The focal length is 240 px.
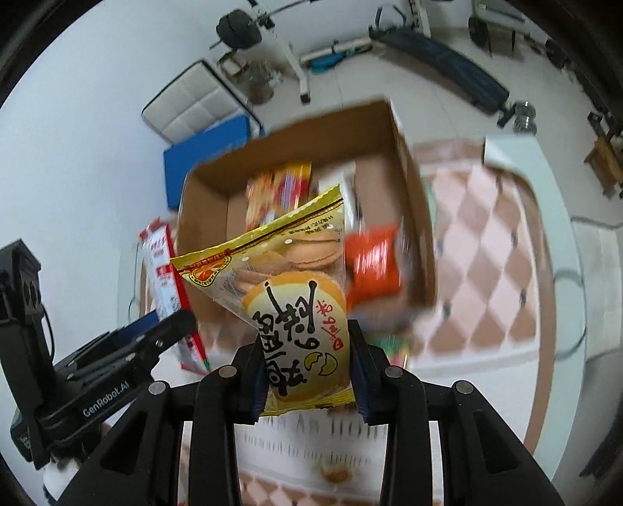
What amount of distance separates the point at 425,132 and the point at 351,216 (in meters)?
1.004

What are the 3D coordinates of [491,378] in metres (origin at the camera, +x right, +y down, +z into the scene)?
(0.257, 0.160, 0.243)

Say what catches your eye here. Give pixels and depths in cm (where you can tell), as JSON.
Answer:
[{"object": "red packet", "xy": [164, 273]}, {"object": "yellow egg cake packet", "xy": [288, 311], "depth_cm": 9.8}, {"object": "box", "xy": [413, 218], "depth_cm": 31.1}]

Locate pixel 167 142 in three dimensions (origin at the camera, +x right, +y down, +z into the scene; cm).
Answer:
(-66.9, -57.5, 85.8)

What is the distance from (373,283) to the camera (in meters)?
0.283

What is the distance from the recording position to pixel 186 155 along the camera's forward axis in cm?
82.0

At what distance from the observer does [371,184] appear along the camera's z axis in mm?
343

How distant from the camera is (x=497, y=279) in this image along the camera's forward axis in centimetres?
25.6

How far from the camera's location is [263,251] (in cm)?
10.1

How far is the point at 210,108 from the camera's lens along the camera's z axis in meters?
0.763

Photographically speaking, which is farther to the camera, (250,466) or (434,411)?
(250,466)

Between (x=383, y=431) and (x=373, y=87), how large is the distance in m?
1.631

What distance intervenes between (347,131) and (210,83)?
2.473 ft

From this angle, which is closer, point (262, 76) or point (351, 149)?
point (351, 149)

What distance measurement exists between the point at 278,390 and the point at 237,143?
850 millimetres

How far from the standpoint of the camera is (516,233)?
250 millimetres

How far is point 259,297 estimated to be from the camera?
0.324 feet

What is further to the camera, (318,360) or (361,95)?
(361,95)
